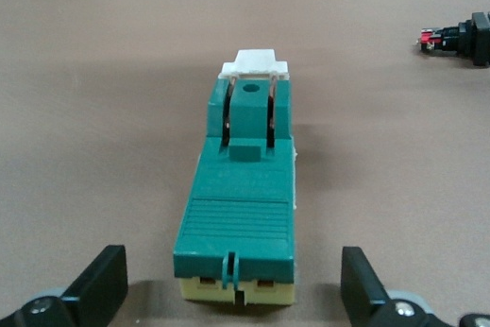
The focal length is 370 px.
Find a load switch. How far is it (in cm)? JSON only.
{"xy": [240, 201], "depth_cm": 14.5}
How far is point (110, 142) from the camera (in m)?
0.231
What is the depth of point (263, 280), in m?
0.129
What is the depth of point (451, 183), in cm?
19.5
